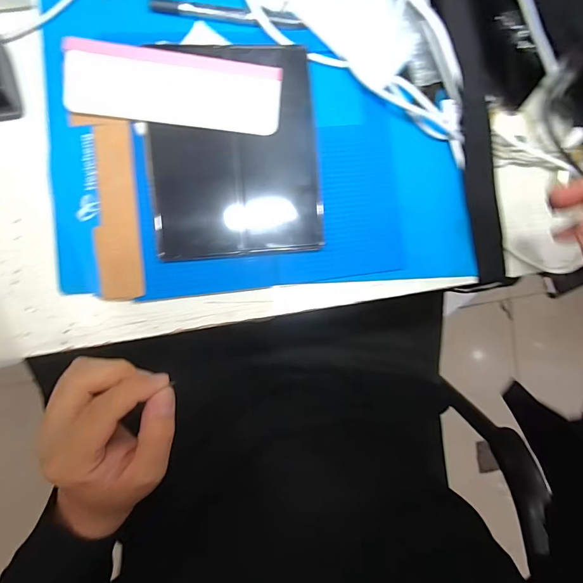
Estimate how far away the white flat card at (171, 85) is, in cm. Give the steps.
Endpoints: (63, 74), (280, 100)
Actual size ≈ 16.3 cm
Size in the image = √((280 − 63)² + (100 − 74)²) = 219 px
Focal length ≈ 380 px
Distance = focal length × actual size ÷ size in the image = 380 × 16.3 ÷ 219 = 28.3 cm
